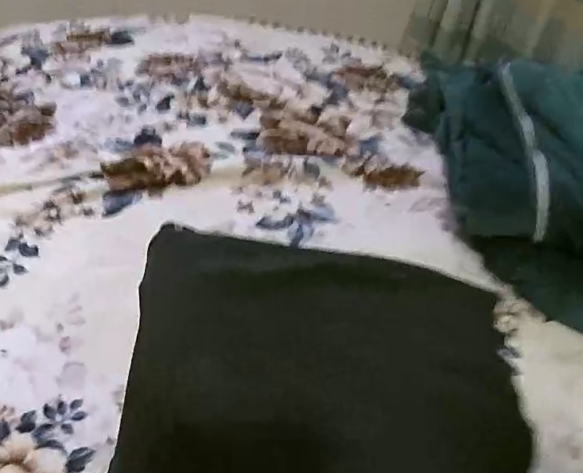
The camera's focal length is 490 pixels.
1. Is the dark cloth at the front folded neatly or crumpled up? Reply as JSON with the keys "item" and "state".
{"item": "dark cloth", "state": "folded neatly"}
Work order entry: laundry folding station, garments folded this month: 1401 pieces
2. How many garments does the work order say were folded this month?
1401 pieces
3. Give me the depth of the black garment at (319, 399).
333 millimeters.
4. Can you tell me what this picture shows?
A neatly folded black cloth lies on a floral-patterned cover, with a rumpled teal fabric item with a pale stripe off to the right.
